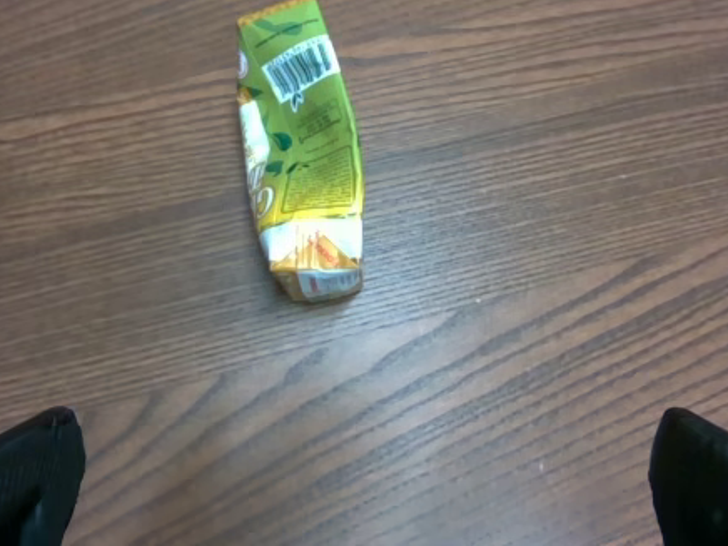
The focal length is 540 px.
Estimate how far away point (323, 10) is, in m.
0.320
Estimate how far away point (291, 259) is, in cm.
21.9
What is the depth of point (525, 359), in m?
0.268
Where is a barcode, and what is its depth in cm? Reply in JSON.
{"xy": [306, 62], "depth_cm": 23.9}
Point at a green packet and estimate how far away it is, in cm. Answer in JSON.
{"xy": [298, 121], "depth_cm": 23.9}
